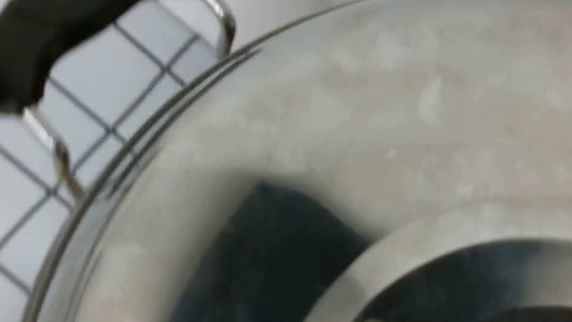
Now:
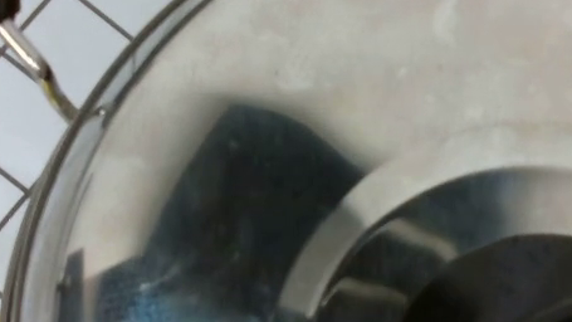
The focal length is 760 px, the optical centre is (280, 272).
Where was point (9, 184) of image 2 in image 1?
out of view
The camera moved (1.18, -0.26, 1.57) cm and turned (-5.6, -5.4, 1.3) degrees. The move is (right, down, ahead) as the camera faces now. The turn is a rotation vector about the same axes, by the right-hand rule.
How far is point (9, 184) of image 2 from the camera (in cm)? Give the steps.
Same point in image 1: out of view, so can't triangulate
Estimated depth ≈ 32.3 cm
